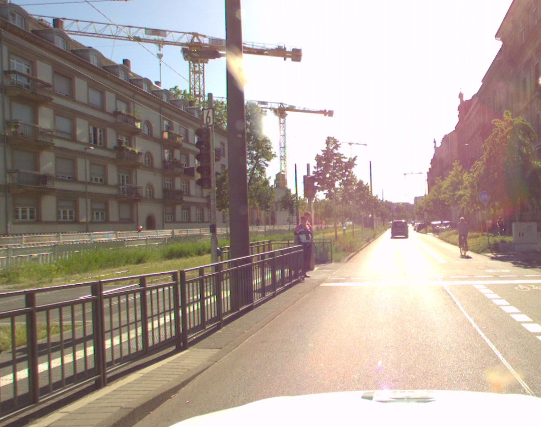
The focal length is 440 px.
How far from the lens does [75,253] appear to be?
817 inches

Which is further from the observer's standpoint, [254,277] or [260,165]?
[260,165]

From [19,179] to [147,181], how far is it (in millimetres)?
14692

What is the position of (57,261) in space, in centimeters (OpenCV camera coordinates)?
(-769, 184, 1985)

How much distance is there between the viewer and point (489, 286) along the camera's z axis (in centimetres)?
932

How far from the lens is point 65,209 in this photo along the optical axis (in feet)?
129

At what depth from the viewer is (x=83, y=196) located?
134 ft

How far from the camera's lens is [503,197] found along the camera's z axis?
20.6 m

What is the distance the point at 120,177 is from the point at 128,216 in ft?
12.0

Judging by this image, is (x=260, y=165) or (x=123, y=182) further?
(x=260, y=165)

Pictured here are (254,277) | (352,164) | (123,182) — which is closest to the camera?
(254,277)

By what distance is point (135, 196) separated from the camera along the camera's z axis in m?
47.6

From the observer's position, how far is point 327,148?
80.9 ft

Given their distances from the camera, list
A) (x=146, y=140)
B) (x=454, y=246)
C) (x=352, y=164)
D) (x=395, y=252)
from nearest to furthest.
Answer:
(x=395, y=252), (x=352, y=164), (x=454, y=246), (x=146, y=140)

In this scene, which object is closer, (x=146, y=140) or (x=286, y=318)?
(x=286, y=318)

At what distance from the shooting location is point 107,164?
1734 inches

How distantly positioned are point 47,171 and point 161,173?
15371 millimetres

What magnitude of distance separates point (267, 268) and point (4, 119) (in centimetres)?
3081

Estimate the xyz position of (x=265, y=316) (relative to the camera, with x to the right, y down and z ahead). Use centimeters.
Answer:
(-1, 167, 753)

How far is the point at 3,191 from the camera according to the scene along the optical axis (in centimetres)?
3417

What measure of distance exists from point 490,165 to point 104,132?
33.6 m

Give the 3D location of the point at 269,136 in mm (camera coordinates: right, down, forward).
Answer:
(720, -12826, 77831)

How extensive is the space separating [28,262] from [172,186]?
3613 cm
